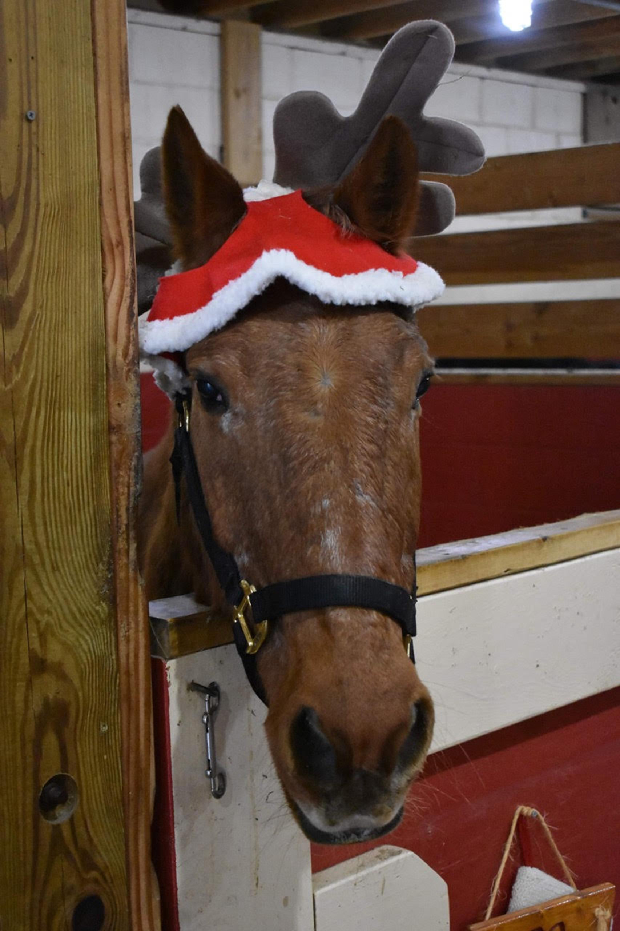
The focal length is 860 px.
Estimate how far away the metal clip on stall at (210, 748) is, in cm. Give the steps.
Edge pixels: (196, 682), (220, 799)
True size ≈ 16.8 cm
Size in the image = √((220 − 196)² + (799 − 682)²) = 119 px
Depth = focal length × true size / size in the image = 860 × 16.8 / 119 = 121.4 cm
